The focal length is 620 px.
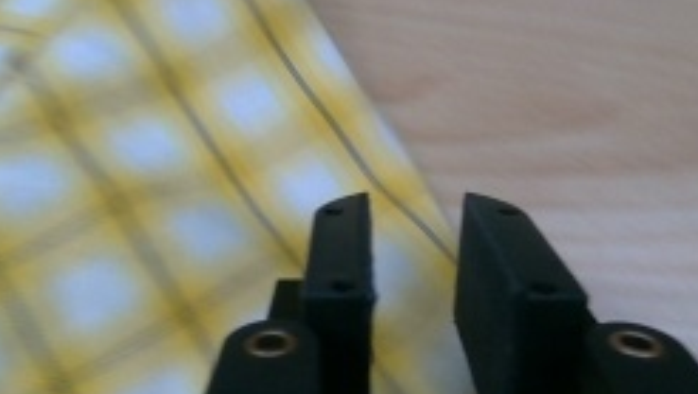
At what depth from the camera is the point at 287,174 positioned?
16.8 cm

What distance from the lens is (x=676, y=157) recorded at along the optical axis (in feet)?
0.536

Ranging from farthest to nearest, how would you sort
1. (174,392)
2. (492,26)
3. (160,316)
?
(492,26) → (160,316) → (174,392)

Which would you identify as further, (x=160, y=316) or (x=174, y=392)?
(x=160, y=316)

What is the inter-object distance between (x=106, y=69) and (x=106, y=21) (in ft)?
0.066

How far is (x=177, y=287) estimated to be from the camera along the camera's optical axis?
15.1cm

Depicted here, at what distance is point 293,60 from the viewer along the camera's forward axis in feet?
0.624

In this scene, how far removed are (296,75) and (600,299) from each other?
106 mm

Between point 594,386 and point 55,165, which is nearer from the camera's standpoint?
point 594,386

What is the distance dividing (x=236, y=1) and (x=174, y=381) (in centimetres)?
12.7

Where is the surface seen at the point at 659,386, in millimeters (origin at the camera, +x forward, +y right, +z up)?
(63, 32, -20)

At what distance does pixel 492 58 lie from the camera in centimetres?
18.8

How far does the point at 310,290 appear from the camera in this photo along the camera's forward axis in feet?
0.255

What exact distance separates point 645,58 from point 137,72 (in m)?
0.153

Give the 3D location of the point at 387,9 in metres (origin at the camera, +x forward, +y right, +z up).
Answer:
(0.204, 0.013, 0.061)

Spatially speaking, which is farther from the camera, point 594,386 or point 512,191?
point 512,191

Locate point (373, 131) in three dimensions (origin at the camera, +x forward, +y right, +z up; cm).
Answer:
(17.5, 0.7, 1.8)

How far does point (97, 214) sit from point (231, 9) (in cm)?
8.0

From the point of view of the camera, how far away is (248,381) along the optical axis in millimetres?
65

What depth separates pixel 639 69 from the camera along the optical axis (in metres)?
0.182

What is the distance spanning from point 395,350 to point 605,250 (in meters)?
0.064

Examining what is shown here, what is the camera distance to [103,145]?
6.96 inches

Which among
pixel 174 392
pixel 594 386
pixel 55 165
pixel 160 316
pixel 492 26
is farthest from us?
pixel 492 26
